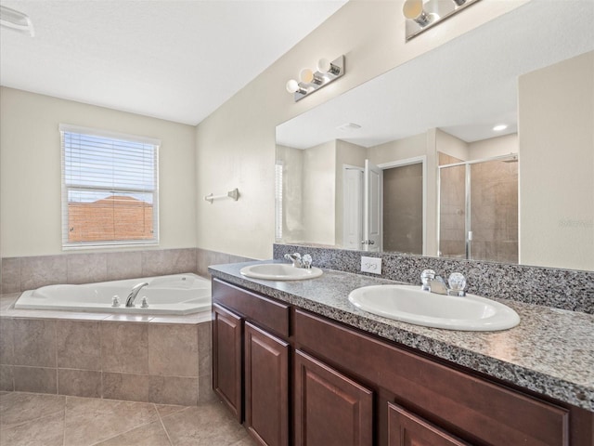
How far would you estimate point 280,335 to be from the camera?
1.32 meters

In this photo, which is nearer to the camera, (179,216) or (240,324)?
(240,324)

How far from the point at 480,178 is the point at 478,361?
809 millimetres

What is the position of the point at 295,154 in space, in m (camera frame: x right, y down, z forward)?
(-0.01, -0.50, 2.16)

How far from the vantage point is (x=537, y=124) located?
102 centimetres

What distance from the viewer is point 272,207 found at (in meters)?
2.36

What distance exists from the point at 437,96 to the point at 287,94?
46.3 inches

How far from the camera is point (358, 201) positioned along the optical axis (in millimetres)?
1685

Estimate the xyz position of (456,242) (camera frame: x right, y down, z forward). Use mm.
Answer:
(685, 82, 1262)

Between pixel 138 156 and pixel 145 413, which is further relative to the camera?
pixel 138 156

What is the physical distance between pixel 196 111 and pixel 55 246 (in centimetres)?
198

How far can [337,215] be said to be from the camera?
1.85m

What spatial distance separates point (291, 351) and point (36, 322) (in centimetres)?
199

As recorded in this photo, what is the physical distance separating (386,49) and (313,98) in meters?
0.58

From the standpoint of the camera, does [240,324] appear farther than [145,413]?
No

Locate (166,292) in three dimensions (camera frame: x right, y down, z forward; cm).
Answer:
(-138, 73, 311)

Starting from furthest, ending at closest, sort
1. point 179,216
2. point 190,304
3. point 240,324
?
1. point 179,216
2. point 190,304
3. point 240,324

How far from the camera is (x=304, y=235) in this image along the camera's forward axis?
212 centimetres

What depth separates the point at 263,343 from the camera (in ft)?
4.66

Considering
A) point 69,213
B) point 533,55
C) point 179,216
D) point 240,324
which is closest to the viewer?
point 533,55

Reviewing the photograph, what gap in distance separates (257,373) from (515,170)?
4.70 feet

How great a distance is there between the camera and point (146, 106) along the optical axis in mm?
3100

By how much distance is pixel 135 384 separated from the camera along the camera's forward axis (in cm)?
204
